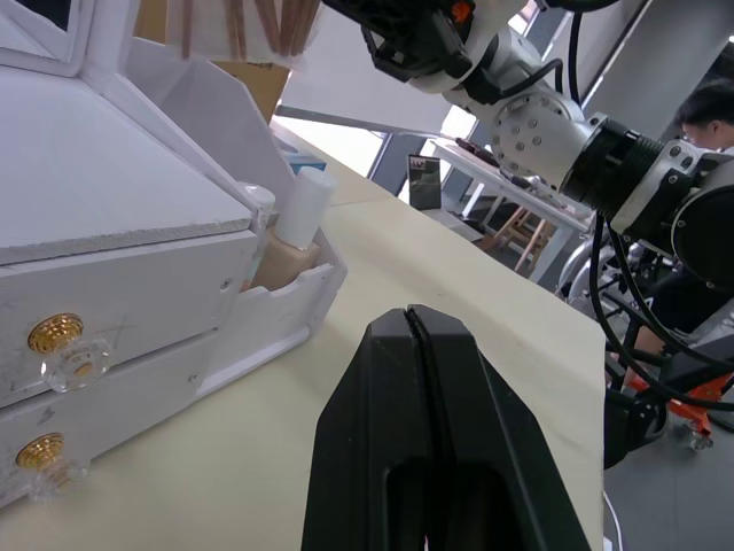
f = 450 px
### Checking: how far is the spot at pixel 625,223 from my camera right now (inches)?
The distance between the lens and the spot at pixel 625,223 is 11.7 in.

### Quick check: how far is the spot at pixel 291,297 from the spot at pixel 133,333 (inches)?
From the spot at pixel 291,297 to the spot at pixel 133,333 it is 4.9 in.

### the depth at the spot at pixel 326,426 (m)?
The camera is separated from the spot at pixel 326,426 by 0.069 m.

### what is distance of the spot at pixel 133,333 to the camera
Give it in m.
The depth of the spot at pixel 133,333 is 0.158 m.

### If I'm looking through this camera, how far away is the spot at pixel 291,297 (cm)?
From the lens, the spot at pixel 291,297 is about 27.6 cm away.

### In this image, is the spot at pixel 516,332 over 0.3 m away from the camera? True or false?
true

